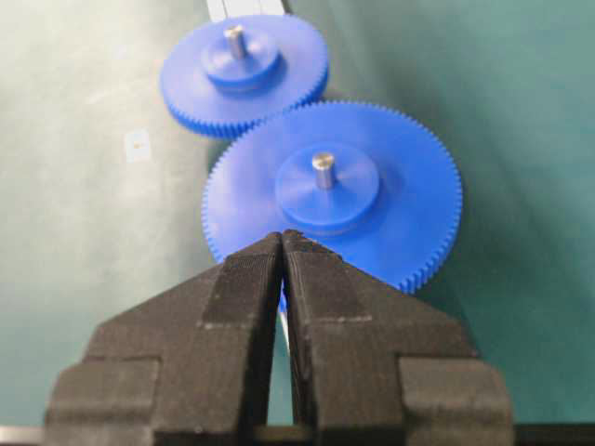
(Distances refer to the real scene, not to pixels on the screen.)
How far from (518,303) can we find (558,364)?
4.0 cm

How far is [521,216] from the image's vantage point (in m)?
0.382

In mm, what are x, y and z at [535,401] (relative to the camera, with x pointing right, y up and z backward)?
(127, -90, -318)

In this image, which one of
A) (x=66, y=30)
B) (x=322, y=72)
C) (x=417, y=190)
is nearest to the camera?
(x=417, y=190)

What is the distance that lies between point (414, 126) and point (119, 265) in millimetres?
213

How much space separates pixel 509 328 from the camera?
0.342 meters

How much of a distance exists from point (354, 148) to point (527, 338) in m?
0.145

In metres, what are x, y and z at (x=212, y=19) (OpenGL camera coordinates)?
(-0.071, 0.187, -0.531)

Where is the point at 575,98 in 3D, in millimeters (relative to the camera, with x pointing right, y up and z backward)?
(201, 96, -430)

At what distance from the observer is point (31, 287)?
408mm

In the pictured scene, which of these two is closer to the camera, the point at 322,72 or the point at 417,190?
the point at 417,190

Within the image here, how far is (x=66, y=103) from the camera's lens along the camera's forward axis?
1.668ft

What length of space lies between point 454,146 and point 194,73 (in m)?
0.189

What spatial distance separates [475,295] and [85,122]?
1.093 feet

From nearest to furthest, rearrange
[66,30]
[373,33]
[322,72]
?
[322,72] < [373,33] < [66,30]

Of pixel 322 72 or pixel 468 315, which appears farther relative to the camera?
pixel 322 72

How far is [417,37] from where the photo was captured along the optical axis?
0.489 m

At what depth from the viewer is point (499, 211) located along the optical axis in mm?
387

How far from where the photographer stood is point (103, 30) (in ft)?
1.835

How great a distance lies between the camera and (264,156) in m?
0.371

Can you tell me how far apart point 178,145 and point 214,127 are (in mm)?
76

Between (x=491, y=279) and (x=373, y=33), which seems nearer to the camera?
(x=491, y=279)

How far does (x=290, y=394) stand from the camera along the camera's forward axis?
33.4 cm
